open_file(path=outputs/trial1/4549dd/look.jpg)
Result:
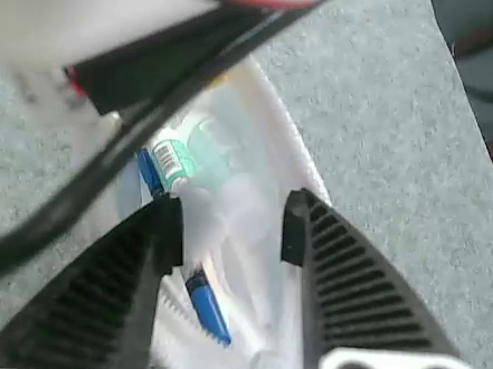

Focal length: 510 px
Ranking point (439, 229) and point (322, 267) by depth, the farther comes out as point (439, 229).
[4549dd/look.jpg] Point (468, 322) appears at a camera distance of 16 inches.
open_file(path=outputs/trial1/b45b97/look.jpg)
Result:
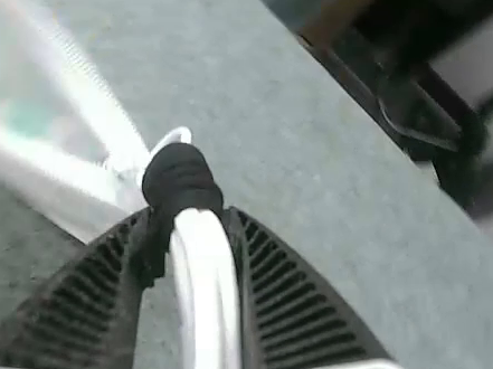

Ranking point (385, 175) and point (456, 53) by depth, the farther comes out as point (456, 53).
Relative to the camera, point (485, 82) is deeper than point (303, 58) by 51 inches.
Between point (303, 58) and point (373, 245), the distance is 8 inches.
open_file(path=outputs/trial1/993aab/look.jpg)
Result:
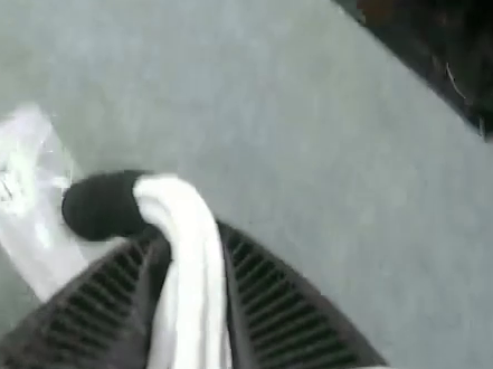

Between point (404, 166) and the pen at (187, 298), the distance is 15 inches.
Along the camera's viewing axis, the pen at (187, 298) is 4 inches out.
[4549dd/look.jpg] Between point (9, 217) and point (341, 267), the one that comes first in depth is point (341, 267).
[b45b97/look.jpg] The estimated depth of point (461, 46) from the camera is 74 inches.
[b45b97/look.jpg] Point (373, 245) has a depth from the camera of 19 inches.
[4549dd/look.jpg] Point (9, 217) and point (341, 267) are 8 inches apart.
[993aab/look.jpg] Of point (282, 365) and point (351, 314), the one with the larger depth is point (351, 314).
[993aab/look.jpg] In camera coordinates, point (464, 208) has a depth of 18 inches.
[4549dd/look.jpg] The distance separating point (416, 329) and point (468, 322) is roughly 14 inches.
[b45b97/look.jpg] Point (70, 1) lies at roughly 17 inches from the camera.
